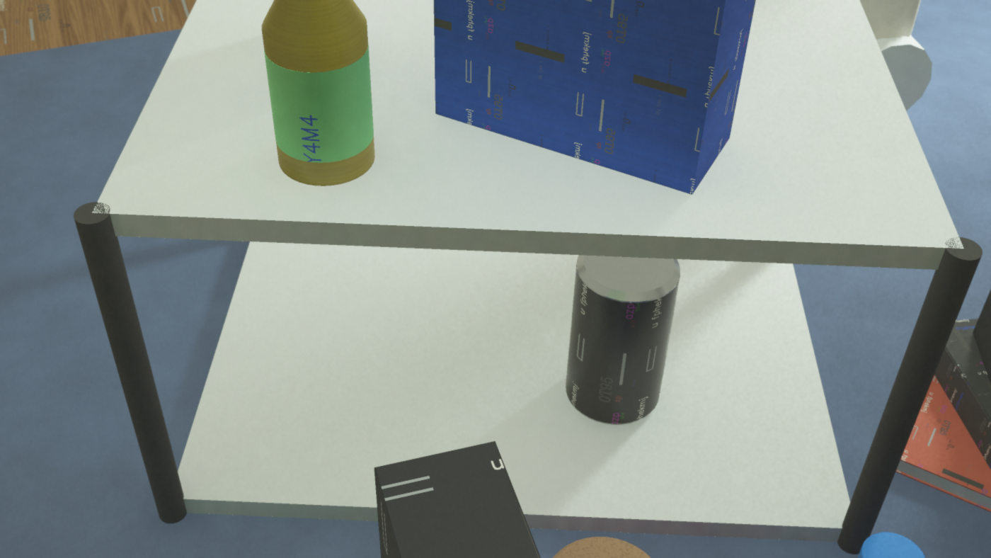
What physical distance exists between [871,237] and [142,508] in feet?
1.577

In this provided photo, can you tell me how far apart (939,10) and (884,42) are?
0.379 meters

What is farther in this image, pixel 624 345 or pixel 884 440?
pixel 624 345

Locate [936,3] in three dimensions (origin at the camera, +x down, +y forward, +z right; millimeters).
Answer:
(-310, 1280, 496)

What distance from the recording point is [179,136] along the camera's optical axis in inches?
24.62

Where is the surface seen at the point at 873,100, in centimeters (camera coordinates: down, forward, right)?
(-10.5, 66.8, 22.2)

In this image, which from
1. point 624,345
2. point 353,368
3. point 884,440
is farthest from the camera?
point 353,368

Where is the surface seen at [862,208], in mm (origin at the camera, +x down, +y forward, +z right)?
(-36, 589, 190)

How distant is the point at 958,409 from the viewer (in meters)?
0.794

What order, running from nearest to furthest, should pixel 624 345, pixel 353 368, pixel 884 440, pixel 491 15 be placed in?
pixel 491 15 → pixel 884 440 → pixel 624 345 → pixel 353 368

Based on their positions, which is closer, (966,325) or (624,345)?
(624,345)

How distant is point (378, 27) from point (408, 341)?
9.31 inches

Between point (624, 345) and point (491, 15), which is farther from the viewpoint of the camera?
point (624, 345)

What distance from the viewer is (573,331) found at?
75.3 centimetres

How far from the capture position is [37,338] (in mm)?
852

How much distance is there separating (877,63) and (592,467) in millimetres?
313

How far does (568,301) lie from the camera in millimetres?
874

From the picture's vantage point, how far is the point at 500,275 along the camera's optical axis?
89.5cm

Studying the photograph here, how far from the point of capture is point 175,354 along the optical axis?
0.843 metres

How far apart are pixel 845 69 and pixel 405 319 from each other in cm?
36.0

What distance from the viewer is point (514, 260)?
90.9 cm

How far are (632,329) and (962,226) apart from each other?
16.39 inches

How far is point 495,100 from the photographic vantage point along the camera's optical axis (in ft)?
2.032
